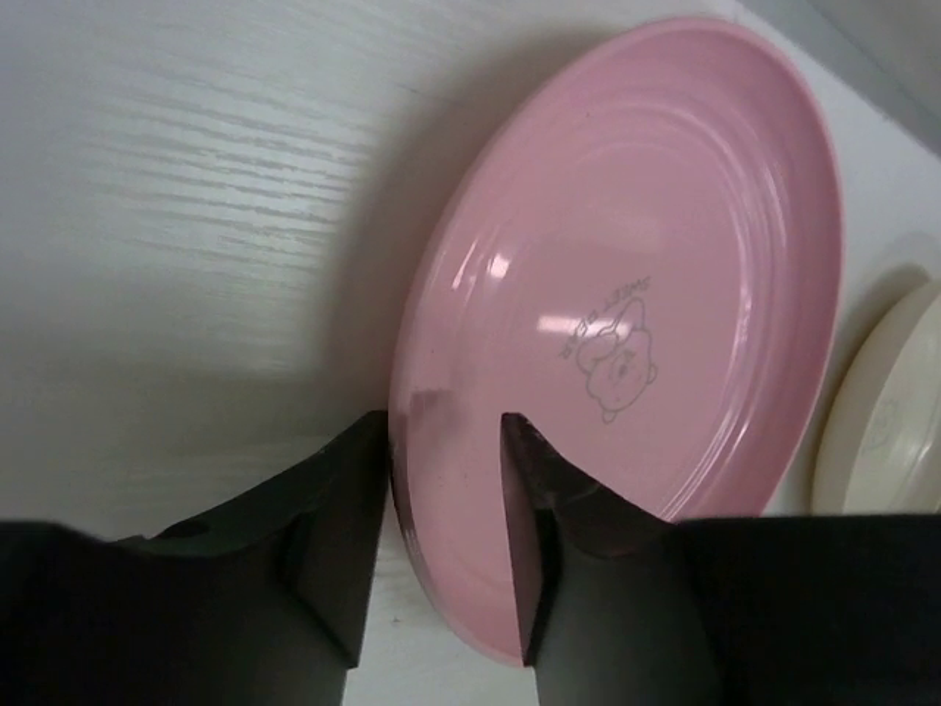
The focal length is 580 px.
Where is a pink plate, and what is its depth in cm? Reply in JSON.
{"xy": [628, 280], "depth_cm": 17.7}
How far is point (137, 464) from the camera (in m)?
0.119
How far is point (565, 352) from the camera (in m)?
0.169
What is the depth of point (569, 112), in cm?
14.1
